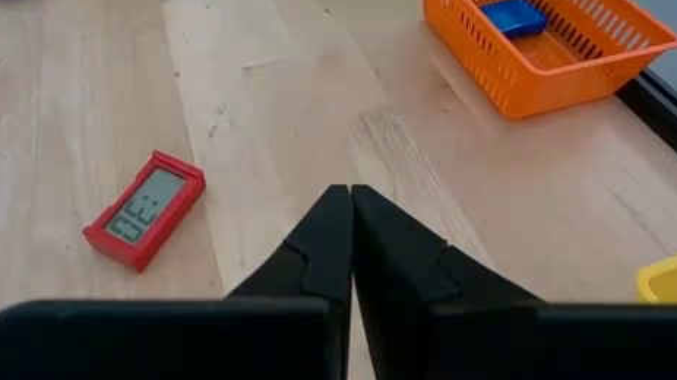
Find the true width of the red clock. 36 millimetres.
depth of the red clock 258 millimetres.
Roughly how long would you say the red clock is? 63 millimetres.
